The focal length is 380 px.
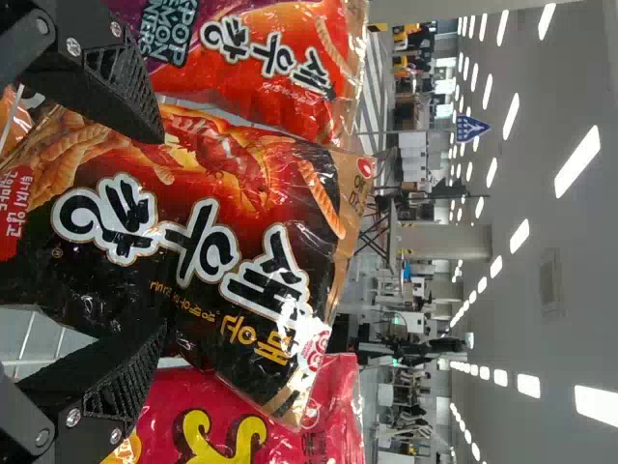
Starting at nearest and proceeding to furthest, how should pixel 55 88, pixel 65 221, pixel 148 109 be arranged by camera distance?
pixel 55 88 < pixel 148 109 < pixel 65 221

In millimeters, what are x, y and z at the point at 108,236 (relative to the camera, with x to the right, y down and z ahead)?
(-100, 3, 184)

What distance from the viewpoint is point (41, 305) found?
7.15 inches

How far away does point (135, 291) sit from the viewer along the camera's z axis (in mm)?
191

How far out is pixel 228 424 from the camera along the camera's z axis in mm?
195

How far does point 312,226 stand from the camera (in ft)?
0.666

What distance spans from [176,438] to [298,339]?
81mm

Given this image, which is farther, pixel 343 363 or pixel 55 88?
pixel 343 363

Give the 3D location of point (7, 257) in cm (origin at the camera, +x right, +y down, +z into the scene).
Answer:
(-14.0, 1.3, 17.2)

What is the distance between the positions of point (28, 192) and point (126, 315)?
0.076 metres

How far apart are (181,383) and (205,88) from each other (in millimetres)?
186

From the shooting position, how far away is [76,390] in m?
0.093

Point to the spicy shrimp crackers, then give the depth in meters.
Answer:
[209, 198], 0.195 meters

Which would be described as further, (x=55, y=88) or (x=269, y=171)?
(x=269, y=171)

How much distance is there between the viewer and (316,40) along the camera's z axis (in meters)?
0.266

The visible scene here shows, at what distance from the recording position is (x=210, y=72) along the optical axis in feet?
0.824

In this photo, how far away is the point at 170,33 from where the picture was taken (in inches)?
9.48

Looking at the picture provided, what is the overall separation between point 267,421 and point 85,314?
0.107m
